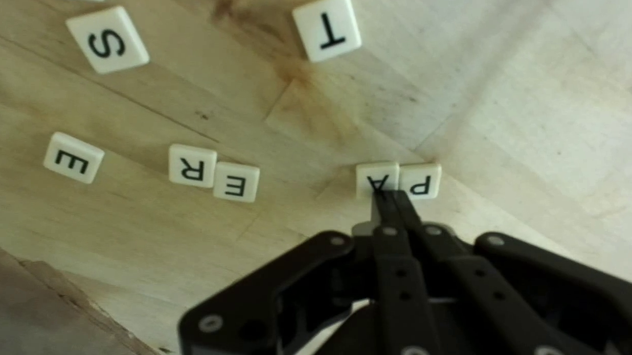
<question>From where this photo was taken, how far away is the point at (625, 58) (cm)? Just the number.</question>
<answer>13.8</answer>
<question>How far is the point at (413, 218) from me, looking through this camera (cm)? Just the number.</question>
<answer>13.8</answer>
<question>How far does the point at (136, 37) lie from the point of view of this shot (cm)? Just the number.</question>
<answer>12.4</answer>
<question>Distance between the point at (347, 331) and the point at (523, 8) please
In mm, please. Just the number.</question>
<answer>118</answer>
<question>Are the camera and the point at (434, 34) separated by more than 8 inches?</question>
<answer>No</answer>
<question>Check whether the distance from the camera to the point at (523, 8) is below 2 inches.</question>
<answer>No</answer>
